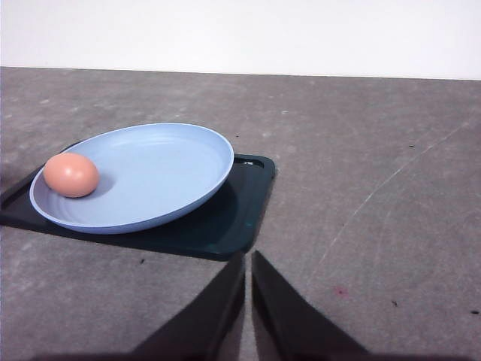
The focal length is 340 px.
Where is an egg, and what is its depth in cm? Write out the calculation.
Pixel: (71, 173)
Opposite edges: (71, 153), (71, 197)
Size in pixels = 197 - 153 = 44 px
Actual size ~ 4.5 cm
Distance from the camera = focal length * actual size / size in pixels = 340 * 4.5 / 44 = 34.8 cm
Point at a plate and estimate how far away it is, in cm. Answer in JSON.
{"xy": [161, 169], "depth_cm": 38.1}
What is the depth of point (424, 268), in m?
0.269
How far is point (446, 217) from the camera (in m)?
0.318
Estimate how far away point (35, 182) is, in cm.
33.0
